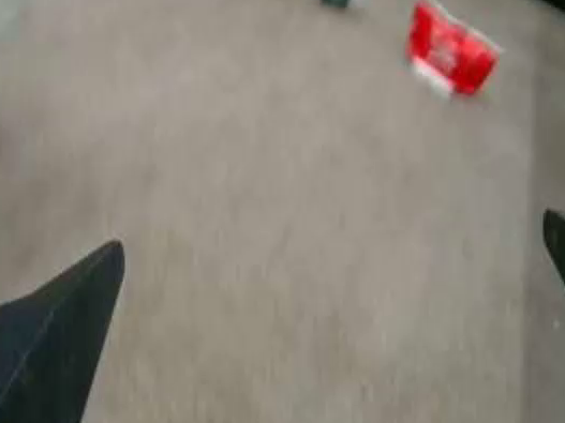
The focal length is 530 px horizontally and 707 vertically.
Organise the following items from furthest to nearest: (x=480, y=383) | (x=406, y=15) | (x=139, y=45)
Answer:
(x=406, y=15) > (x=139, y=45) > (x=480, y=383)

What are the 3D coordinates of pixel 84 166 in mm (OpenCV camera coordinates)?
(-203, -35, 543)

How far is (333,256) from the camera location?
22.02 inches

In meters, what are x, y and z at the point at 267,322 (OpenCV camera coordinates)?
(-0.014, 0.074, 0.479)

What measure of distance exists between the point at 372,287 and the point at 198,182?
20.3 cm

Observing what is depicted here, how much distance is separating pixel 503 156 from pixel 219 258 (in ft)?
1.672

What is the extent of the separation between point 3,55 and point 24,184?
0.197 m

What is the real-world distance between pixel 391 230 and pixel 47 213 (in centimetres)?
36.5

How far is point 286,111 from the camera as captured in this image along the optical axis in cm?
72.2

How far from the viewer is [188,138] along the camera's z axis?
62.0 cm

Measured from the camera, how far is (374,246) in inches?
23.15

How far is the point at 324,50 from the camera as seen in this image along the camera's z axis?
2.870 feet

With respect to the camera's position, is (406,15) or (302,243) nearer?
(302,243)

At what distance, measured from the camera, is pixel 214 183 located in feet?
1.912

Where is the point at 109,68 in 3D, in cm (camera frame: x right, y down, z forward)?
(-22.1, -13.8, 67.3)

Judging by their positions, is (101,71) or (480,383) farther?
(101,71)

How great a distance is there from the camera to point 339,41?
917mm

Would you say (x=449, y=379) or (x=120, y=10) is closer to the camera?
(x=449, y=379)

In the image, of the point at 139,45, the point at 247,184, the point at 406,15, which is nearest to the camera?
the point at 247,184

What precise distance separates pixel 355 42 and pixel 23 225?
63.2 centimetres

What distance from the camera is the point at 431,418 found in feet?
1.515

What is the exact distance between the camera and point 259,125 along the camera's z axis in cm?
67.9

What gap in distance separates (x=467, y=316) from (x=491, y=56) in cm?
46.0
